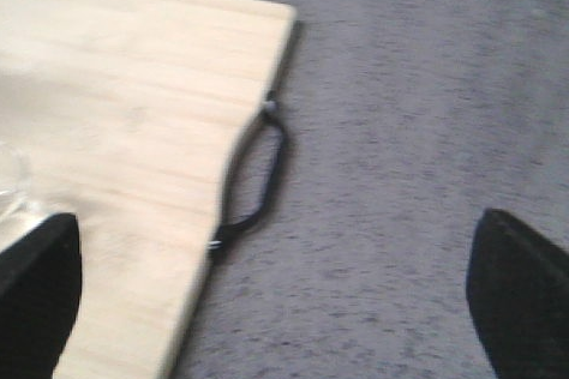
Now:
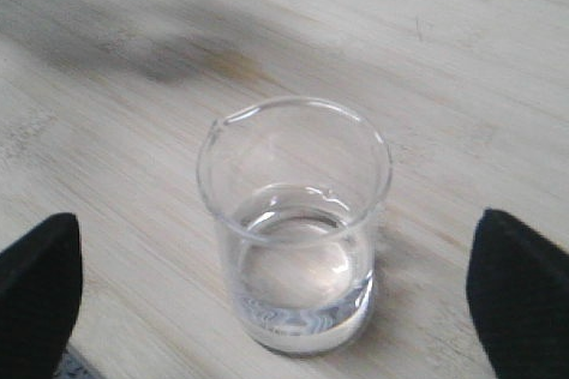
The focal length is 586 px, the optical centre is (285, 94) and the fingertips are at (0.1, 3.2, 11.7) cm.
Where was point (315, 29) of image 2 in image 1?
[6, 62]
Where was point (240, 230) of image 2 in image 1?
out of view
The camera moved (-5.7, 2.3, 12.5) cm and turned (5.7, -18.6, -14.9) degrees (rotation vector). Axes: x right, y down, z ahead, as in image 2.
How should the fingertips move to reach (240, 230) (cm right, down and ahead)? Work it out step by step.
Match in image 1: out of view, so can't triangulate
Depth by eye ≈ 16.5 cm
Right of the camera = (x - centre x) × depth / focal length = (240 - 285) × 16.5 / 586 = -1.3 cm
Down from the camera = (y - centre y) × depth / focal length = (230 - 94) × 16.5 / 586 = 3.8 cm
From the fingertips = (right, down, depth) - fingertips = (-1.3, 3.8, 16.5) - (0.1, 3.2, 11.7) = (-1.4, 0.6, 4.8) cm
Is that point where the fingertips would close? no
